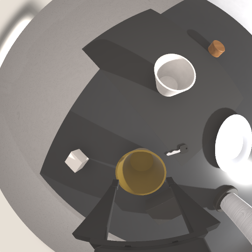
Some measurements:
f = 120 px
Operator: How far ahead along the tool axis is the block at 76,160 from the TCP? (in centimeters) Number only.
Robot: 7.6
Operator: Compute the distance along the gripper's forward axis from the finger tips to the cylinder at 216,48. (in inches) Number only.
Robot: 3.6
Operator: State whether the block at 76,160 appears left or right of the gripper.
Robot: left
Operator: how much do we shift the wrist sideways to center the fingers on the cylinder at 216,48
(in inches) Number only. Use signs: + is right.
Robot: 8.1
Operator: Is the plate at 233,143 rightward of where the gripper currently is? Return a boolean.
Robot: True
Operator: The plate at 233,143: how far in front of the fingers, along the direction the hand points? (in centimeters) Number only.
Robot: 7.8
